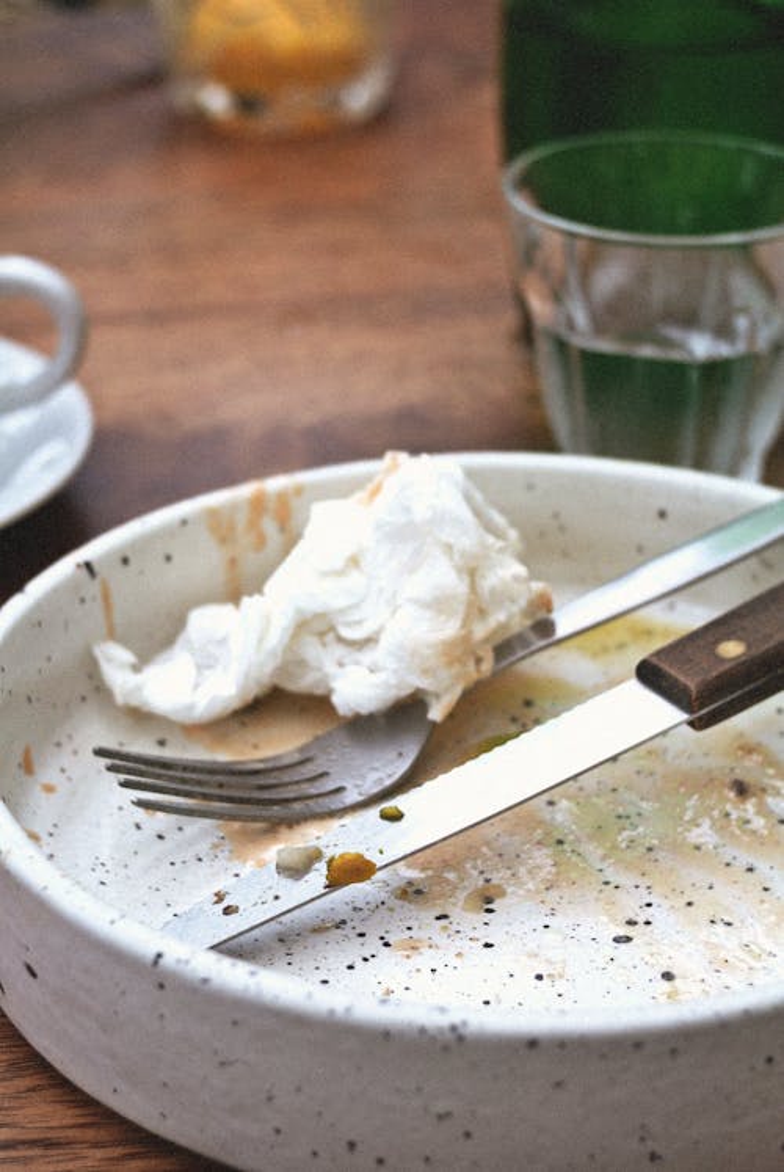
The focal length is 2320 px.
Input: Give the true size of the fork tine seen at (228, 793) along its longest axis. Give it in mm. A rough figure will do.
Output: Measured along its longest side, the fork tine seen at (228, 793) is about 46 mm.
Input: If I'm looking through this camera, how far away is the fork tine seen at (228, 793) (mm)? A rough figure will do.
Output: The z-distance from the camera to the fork tine seen at (228, 793) is 493 mm.
